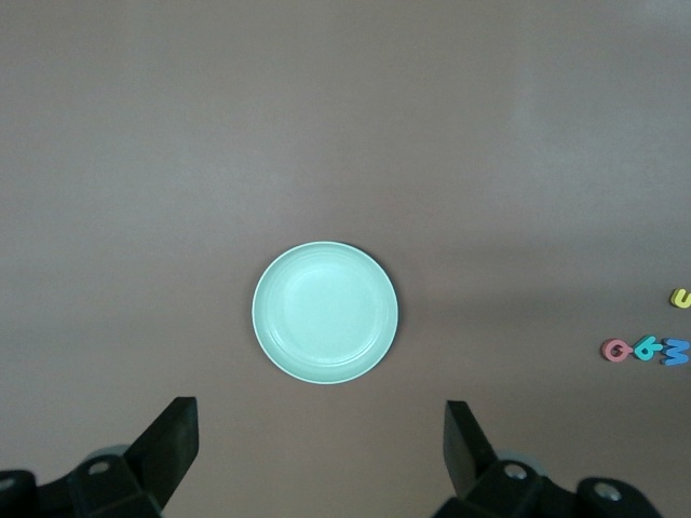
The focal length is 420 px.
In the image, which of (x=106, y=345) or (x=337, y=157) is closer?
(x=337, y=157)

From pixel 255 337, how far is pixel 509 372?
0.37 metres

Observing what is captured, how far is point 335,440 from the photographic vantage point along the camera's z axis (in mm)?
618

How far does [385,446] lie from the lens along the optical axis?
2.025 ft

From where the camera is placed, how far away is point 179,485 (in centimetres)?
63.2

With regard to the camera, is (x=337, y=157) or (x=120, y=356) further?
(x=120, y=356)

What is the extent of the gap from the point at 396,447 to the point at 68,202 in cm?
58.9

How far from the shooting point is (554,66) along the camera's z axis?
21.67 inches

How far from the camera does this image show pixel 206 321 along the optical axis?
0.60m

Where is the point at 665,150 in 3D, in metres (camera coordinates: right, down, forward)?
(0.428, -0.153, 0.561)

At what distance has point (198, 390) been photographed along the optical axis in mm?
614

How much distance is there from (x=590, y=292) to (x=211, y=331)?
1.776 feet

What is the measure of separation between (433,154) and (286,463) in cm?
49.7

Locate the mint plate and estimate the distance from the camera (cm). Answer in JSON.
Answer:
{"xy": [324, 311], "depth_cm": 59.1}

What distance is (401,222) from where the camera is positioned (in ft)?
1.90

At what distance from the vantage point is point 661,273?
0.58 metres

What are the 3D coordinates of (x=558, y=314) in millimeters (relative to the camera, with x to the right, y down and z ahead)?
(297, 72, 589)
